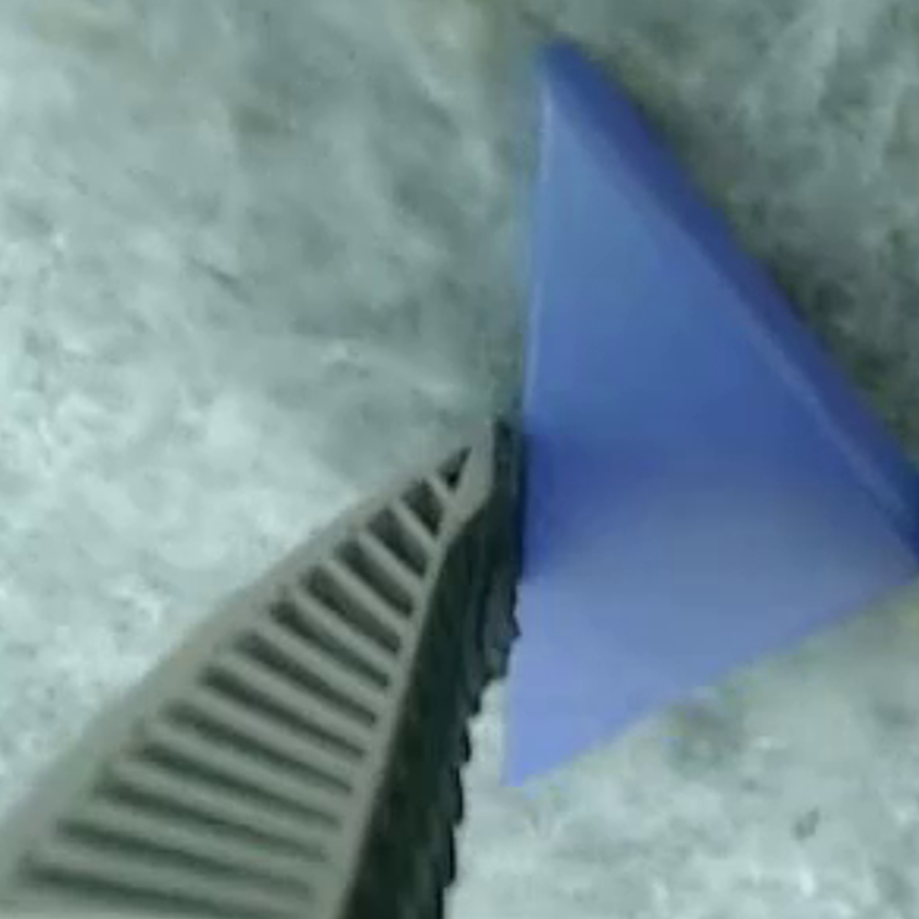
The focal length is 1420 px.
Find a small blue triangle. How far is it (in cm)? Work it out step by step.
Location: (725, 501)
Endpoints: (525, 411), (883, 429)
Apparent span = √((883 − 525)² + (429 − 411)²) = 358 px
True span ≈ 2.8 cm
Depth = focal length × true span / apparent span = 1420 × 2.8 / 358 = 11.1 cm
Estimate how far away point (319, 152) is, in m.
0.11
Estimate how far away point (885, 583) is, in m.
0.12
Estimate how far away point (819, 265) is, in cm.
11.3
